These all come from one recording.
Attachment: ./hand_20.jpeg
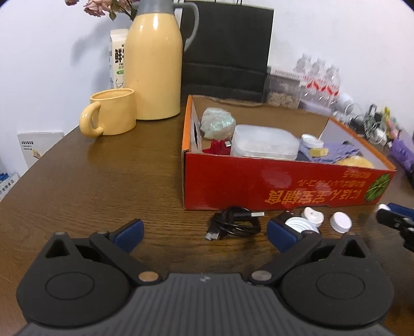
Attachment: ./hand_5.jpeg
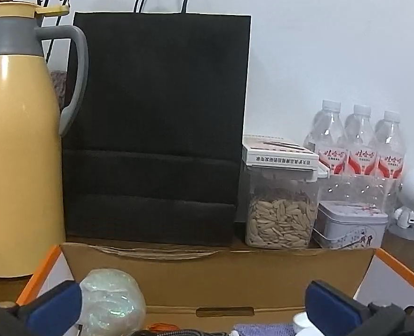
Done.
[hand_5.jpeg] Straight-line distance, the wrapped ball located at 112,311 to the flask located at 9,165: 19 centimeters.
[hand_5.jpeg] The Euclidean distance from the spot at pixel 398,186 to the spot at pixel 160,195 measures 43 centimeters.
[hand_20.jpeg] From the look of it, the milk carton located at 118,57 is 39 centimeters from the camera.
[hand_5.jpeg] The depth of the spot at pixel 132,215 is 48 centimeters.
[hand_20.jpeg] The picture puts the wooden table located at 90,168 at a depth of 25 centimeters.
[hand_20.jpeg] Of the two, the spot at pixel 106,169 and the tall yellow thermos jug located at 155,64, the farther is the tall yellow thermos jug located at 155,64.
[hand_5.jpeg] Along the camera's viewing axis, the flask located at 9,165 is 33 centimeters out.
